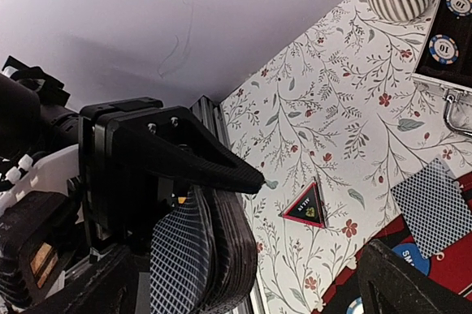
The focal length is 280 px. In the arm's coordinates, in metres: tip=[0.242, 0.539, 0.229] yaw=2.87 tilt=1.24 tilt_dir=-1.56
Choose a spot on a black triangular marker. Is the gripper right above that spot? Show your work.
Black triangular marker: at (306, 208)
Going straight down, the gripper lands at: (387, 276)
Error right in the image ≈ -0.079 m
Error up in the image ≈ 0.102 m
Image right, in the arm's axes = (cos(yaw), sin(yaw)) = (cos(2.87), sin(2.87)) = (-0.963, 0.268)
Image up, in the arm's axes = (-sin(yaw), cos(yaw)) = (-0.268, -0.963)
Move = error right · image right + error up · image up = -0.079 · (-0.963, 0.268) + 0.102 · (-0.268, -0.963) = (0.049, -0.119) m
Goal = tip + move = (0.242, 0.539) + (0.049, -0.119) = (0.291, 0.420) m
Length of the move = √(0.049² + (-0.119)²) = 0.129 m
Lined up (within 0.02 m)? 0.129 ≥ 0.02, so no
